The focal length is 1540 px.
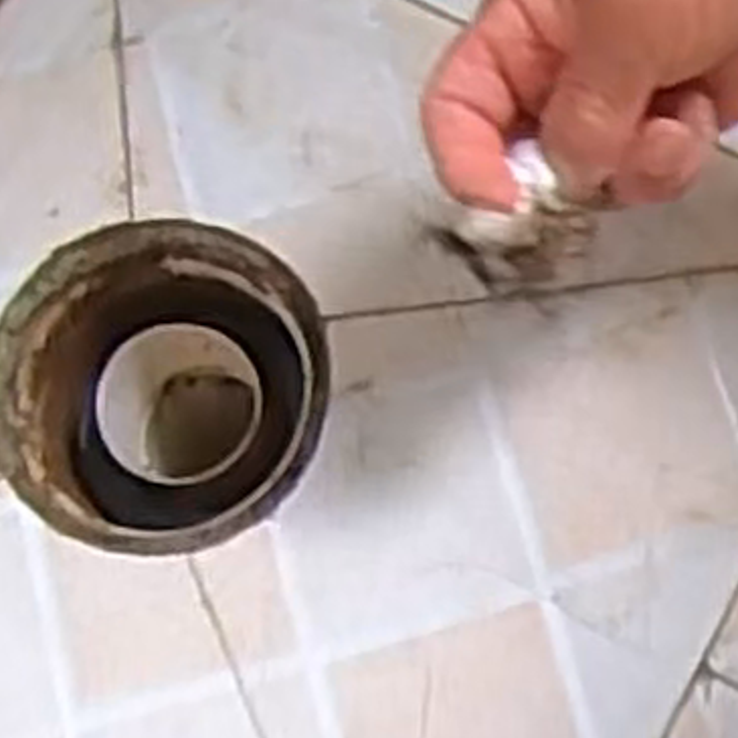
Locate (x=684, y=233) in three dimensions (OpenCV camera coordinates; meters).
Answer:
(0.100, -0.043, 0.481)

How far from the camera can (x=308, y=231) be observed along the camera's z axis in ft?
1.65

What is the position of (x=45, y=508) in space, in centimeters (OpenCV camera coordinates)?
(-9.8, 4.3, 48.8)

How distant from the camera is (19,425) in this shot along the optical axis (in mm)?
511

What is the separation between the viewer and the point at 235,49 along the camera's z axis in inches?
20.63

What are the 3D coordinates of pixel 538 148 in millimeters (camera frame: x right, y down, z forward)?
(44, -56, 394)

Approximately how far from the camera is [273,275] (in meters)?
0.50

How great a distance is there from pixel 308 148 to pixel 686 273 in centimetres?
13.0

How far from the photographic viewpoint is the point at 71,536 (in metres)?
0.48

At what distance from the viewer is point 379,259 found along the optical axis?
49.4 centimetres

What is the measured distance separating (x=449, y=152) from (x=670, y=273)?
11.8cm

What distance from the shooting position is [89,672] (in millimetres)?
466

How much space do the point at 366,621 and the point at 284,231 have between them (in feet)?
0.42

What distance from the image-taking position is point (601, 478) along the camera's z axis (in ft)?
1.52

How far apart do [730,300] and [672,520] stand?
0.07m

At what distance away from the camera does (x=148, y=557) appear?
0.48 meters

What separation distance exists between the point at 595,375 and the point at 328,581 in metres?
0.10
